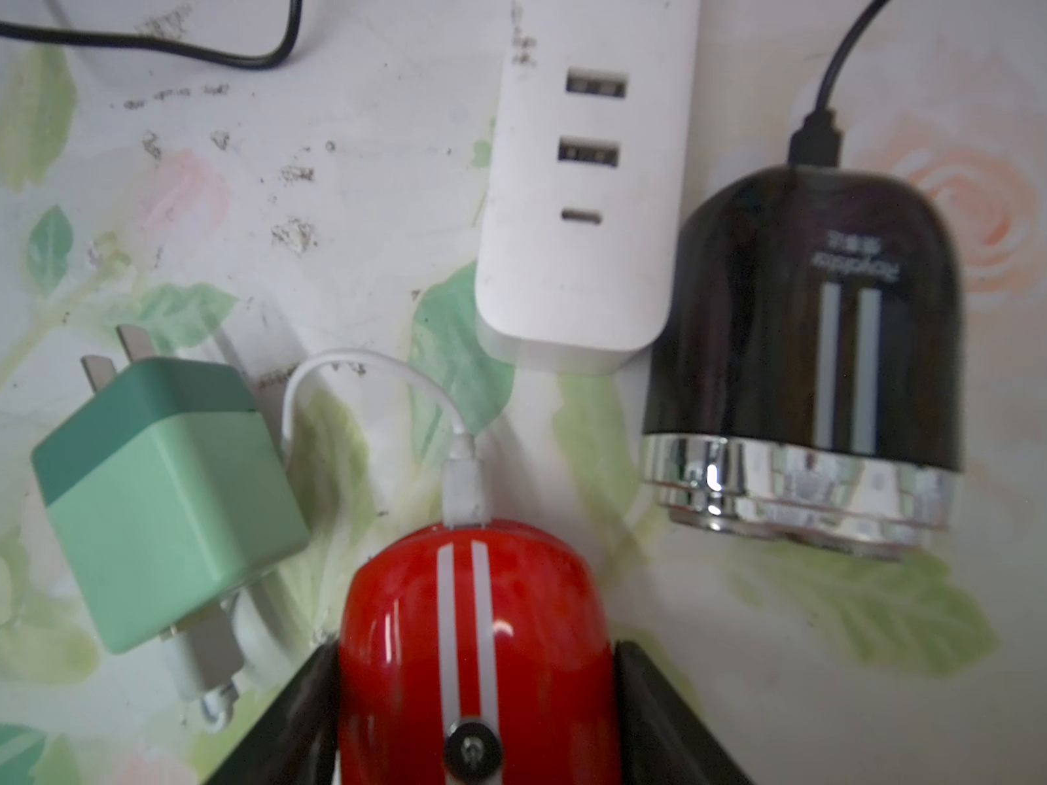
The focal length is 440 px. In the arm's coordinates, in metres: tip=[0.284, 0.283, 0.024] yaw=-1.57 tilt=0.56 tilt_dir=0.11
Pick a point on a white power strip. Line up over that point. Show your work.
White power strip: at (587, 272)
Spot straight below the gripper: (480, 662)
Offset right in the image ≈ 0.022 m
Offset up in the image ≈ 0.077 m
Image right, in the arm's axes = (cos(yaw), sin(yaw)) = (cos(-1.57), sin(-1.57)) = (0.001, -1.000)
Image up, in the arm's axes = (-sin(yaw), cos(yaw)) = (1.000, 0.001)
Move = offset right × image right + offset up × image up = 0.022 × (0.001, -1.000) + 0.077 × (1.000, 0.001) = (0.077, -0.022) m
Target = tip + move = (0.284, 0.283) + (0.077, -0.022) = (0.361, 0.261) m
Distance to move = √(0.077² + (-0.022)²) = 0.080 m
Lined up already (within 0.02 m)? 0.080 ≥ 0.02, so no
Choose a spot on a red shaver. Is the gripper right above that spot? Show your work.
Red shaver: at (473, 591)
Spot straight below the gripper: (480, 662)
Offset right in the image ≈ 0.000 m
Offset up in the image ≈ 0.020 m
Image right, in the arm's axes = (cos(yaw), sin(yaw)) = (cos(-1.57), sin(-1.57)) = (0.001, -1.000)
Image up, in the arm's axes = (-sin(yaw), cos(yaw)) = (1.000, 0.001)
Move = offset right × image right + offset up × image up = 0.000 × (0.001, -1.000) + 0.020 × (1.000, 0.001) = (0.020, 0.000) m
Target = tip + move = (0.284, 0.283) + (0.020, 0.000) = (0.304, 0.283) m
Distance to move = √(0.020² + 0.000²) = 0.02000 m
Lined up (within 0.02 m)? 0.02000 ≥ 0.02, so no
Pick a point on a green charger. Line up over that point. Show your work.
Green charger: at (167, 502)
Spot straight below the gripper: (480, 662)
Offset right in the image ≈ -0.064 m
Offset up in the image ≈ 0.032 m
Image right, in the arm's axes = (cos(yaw), sin(yaw)) = (cos(-1.57), sin(-1.57)) = (0.001, -1.000)
Image up, in the arm's axes = (-sin(yaw), cos(yaw)) = (1.000, 0.001)
Move = offset right × image right + offset up × image up = -0.064 × (0.001, -1.000) + 0.032 × (1.000, 0.001) = (0.032, 0.064) m
Target = tip + move = (0.284, 0.283) + (0.032, 0.064) = (0.316, 0.347) m
Distance to move = √(0.032² + 0.064²) = 0.072 m
Lined up already (within 0.02 m)? 0.072 ≥ 0.02, so no
